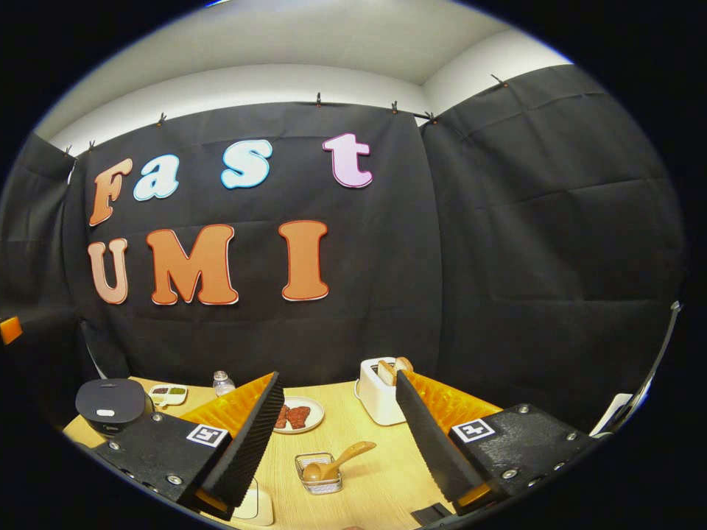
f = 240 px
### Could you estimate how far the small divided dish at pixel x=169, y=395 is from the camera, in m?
0.516 metres

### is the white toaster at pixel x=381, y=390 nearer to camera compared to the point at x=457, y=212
Yes

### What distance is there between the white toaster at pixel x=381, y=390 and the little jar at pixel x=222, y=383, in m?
0.422 metres

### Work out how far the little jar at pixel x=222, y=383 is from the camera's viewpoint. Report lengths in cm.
49.5 centimetres

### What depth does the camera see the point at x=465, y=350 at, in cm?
78.6 centimetres

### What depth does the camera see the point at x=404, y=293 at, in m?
0.902 metres

